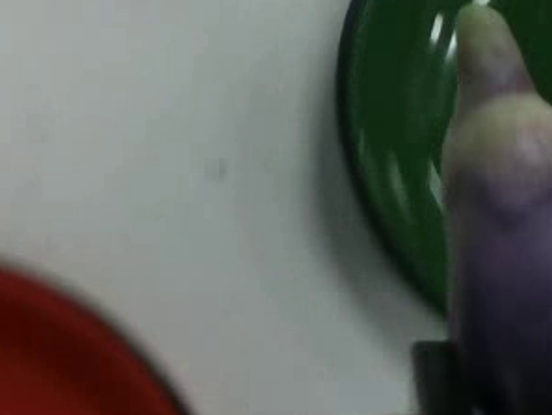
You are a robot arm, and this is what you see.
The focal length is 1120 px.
What is the depth value of the eggplant at column 534, row 296? Measure in cm. Just the number.

14.5

Give me the depth of the spot at column 248, row 69. Measure in cm. Just the number.

39.5

What's the camera depth reading for the spot at column 162, row 242? Measure in cm. Just the number.

37.8

Could you estimate how far the spot at column 188, row 231 is from the camera? Measure in cm. Just the number.

37.8

For this image, determine the depth of the spot at column 212, row 224. Measure in cm. Just the number.

37.8

Guess how far the spot at column 131, row 19 is from the lens. Measure in cm. Just the number.

40.9

